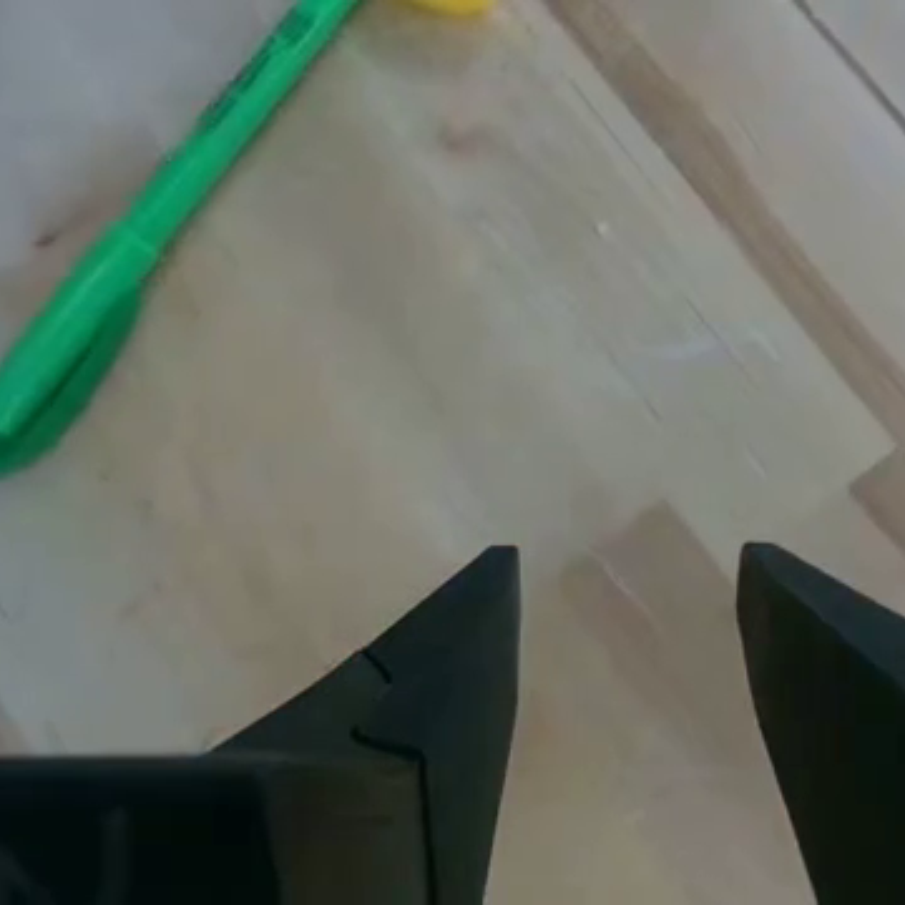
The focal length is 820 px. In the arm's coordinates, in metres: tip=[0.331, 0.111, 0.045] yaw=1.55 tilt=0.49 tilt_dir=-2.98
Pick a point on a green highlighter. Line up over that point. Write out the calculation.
Green highlighter: pixel (28, 403)
Where the gripper would land: (651, 581)
Gap right in the picture ≈ -0.126 m
Gap up in the picture ≈ 0.035 m
Picture right, in the arm's axes = (cos(yaw), sin(yaw)) = (cos(1.55), sin(1.55)) = (0.021, 1.000)
Picture up, in the arm's axes = (-sin(yaw), cos(yaw)) = (-1.000, 0.021)
Move = gap right × picture right + gap up × picture up = -0.126 × (0.021, 1.000) + 0.035 × (-1.000, 0.021) = (-0.038, -0.125) m
Target = tip + move = (0.331, 0.111) + (-0.038, -0.125) = (0.293, -0.014) m
Distance to move = √((-0.038)² + (-0.125)²) = 0.131 m
Lined up before the move (within 0.02 m)? 0.131 ≥ 0.02, so no
